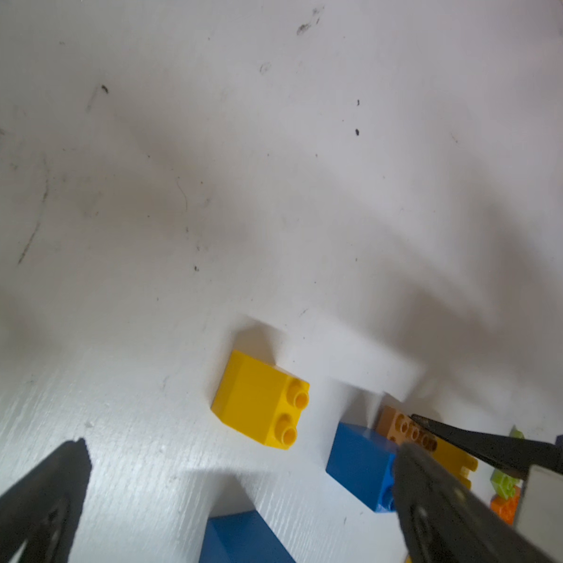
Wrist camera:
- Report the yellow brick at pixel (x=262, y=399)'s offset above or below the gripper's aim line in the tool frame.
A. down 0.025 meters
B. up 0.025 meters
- A.
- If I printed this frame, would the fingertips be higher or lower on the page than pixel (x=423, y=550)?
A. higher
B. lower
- A.
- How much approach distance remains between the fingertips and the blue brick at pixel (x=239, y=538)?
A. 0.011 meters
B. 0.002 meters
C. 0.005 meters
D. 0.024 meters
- D.
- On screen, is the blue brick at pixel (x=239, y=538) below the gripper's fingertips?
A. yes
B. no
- A.
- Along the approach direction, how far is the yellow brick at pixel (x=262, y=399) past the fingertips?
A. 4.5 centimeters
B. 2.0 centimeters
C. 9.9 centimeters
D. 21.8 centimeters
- A.
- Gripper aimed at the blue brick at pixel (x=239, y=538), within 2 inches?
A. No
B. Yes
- A.
